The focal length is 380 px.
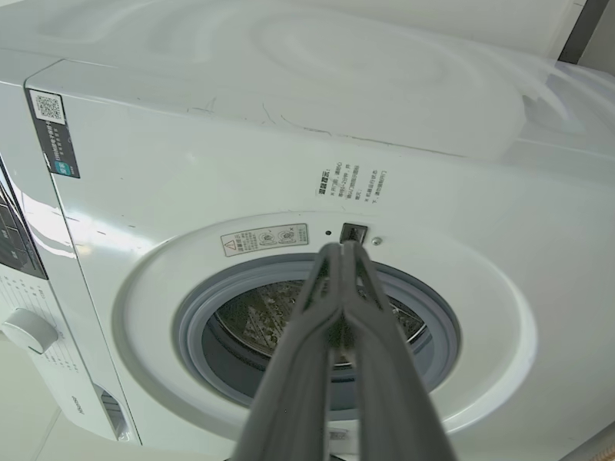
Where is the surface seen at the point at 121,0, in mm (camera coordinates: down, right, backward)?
(-268, -216, -452)

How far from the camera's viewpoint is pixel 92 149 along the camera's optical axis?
282mm

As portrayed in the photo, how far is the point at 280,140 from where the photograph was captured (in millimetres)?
265

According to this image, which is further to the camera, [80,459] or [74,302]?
[80,459]

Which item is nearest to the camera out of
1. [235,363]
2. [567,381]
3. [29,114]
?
[29,114]

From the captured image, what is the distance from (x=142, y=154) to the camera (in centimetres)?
28.0

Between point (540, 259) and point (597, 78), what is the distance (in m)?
0.53

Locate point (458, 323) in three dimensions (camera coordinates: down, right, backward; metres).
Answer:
(0.103, 0.168, -0.411)

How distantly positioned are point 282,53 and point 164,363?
397 millimetres

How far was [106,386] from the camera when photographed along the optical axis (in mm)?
514

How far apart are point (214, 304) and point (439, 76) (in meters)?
0.36

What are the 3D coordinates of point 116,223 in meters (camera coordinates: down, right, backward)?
(-0.006, -0.157, -0.324)

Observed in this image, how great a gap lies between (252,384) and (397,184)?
1.348ft

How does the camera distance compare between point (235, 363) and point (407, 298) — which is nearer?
point (407, 298)

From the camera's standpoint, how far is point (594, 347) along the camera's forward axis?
0.40 metres

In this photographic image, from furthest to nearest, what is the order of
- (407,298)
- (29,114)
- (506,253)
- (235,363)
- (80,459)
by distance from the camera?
(80,459), (235,363), (407,298), (506,253), (29,114)

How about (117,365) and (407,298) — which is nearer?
(407,298)

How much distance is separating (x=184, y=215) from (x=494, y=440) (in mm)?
563

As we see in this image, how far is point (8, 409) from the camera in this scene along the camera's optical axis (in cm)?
127.6

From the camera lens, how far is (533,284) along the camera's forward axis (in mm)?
337

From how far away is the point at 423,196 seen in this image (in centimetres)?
28.5

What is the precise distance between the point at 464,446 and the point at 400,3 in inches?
31.35

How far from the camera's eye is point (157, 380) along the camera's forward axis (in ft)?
1.71
